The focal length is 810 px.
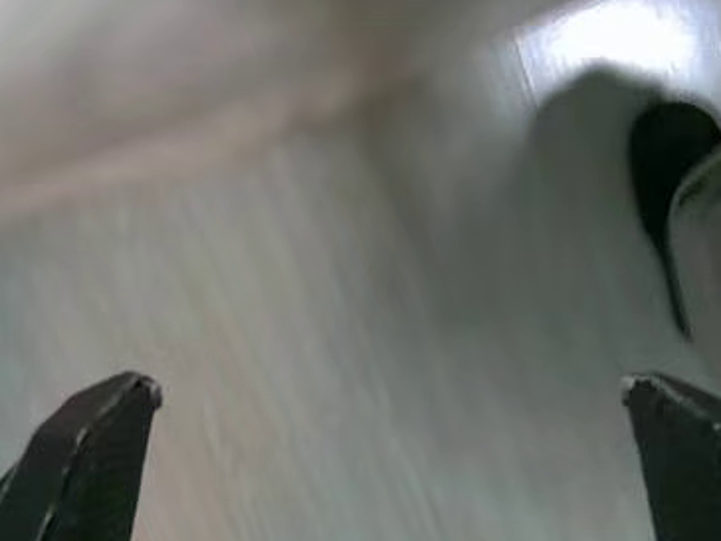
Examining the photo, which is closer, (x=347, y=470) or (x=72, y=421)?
(x=72, y=421)

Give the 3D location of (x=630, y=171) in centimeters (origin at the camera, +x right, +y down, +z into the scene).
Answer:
(18.9, -6.9, 57.6)

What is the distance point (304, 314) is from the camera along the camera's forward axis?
0.659m

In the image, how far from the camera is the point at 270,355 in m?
0.675

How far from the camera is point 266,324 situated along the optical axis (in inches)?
26.24

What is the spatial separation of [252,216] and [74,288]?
0.176 metres

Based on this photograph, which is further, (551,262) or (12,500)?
(551,262)

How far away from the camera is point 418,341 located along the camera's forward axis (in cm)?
64.6

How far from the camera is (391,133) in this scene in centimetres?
60.5

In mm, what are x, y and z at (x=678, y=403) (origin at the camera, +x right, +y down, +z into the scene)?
(38, 16, 99)

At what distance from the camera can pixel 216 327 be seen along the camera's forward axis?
0.676 meters

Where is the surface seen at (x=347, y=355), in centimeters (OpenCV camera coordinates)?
(-1.1, 6.9, 66.1)

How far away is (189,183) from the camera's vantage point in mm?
645

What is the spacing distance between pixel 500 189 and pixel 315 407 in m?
0.236

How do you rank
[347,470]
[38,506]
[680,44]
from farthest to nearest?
[347,470] → [680,44] → [38,506]

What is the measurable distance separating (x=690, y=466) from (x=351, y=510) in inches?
25.04

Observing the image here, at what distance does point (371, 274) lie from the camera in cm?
63.8

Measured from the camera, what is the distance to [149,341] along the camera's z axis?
69.2cm

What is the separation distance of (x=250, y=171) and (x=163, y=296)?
5.29 inches

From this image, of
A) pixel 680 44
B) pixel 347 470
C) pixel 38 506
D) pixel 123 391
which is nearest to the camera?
pixel 38 506

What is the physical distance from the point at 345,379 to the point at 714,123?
1.096 feet

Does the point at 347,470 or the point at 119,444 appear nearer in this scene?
the point at 119,444

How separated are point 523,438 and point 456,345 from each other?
92mm
